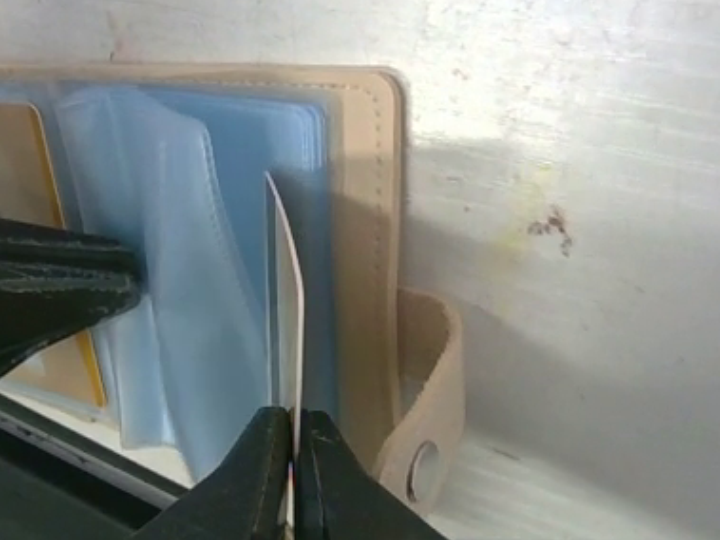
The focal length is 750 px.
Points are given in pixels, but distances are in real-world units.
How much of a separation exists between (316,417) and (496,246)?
0.147ft

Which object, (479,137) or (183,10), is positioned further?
(183,10)

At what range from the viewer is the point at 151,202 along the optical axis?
17.3cm

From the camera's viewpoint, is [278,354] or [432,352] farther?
[278,354]

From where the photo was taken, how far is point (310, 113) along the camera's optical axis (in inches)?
5.68

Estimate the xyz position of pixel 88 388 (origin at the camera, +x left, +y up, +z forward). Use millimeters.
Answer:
(81, -35, 216)

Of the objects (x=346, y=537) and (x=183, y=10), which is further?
(x=183, y=10)

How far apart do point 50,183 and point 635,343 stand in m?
0.140

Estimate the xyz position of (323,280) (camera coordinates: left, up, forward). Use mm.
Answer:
(8, -2, 156)

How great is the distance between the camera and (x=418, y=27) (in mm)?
131

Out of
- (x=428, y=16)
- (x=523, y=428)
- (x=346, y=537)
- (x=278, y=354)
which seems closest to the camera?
(x=346, y=537)

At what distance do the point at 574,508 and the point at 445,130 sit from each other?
79mm

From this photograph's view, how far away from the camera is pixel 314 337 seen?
16.1cm

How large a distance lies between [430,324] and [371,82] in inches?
1.86

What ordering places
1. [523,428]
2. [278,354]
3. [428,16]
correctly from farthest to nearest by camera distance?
[278,354], [523,428], [428,16]

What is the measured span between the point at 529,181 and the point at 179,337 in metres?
0.097

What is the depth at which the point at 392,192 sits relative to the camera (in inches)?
5.62

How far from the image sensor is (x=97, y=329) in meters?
0.198

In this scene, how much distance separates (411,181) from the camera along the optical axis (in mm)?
142

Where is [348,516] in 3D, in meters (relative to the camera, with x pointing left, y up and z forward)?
(0.001, -0.029, 0.087)

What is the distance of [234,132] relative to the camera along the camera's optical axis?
0.509ft

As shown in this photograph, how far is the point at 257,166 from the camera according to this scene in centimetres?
15.5

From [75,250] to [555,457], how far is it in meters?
0.112
